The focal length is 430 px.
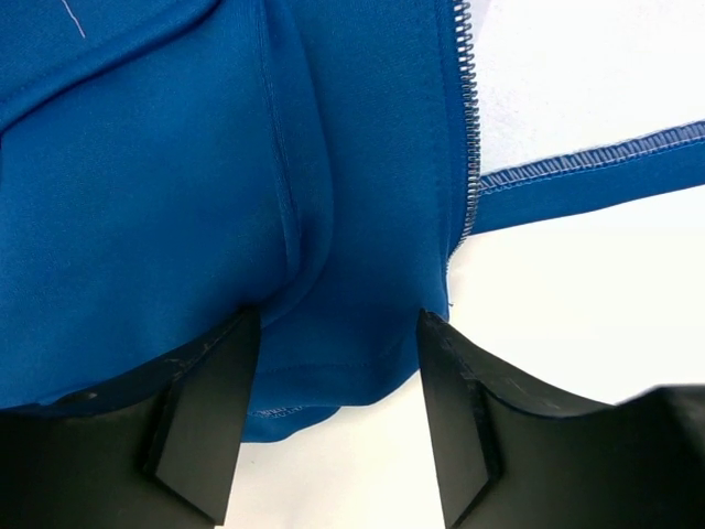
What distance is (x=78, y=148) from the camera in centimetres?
14.5

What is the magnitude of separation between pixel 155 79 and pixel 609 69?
148 millimetres

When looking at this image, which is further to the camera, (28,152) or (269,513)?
(269,513)

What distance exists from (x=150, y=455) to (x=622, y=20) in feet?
0.559

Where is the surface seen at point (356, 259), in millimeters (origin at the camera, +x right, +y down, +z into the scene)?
(0, -2, 152)

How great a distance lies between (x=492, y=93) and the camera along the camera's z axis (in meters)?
0.145

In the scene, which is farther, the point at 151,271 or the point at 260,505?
the point at 260,505

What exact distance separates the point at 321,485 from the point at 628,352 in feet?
0.578

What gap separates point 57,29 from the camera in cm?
13.5

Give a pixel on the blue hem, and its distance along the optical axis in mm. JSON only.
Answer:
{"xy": [331, 364], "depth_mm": 171}

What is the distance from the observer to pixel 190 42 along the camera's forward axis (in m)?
0.134

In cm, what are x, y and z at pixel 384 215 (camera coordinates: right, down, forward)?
(0.9, -1.7, 14.4)

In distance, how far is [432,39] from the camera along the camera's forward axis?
12.7 cm

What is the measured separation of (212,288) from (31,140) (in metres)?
0.079

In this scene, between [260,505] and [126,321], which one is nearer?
[126,321]

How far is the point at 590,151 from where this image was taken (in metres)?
0.151

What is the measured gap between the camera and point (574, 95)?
0.143 metres

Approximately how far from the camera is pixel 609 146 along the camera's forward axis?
149mm
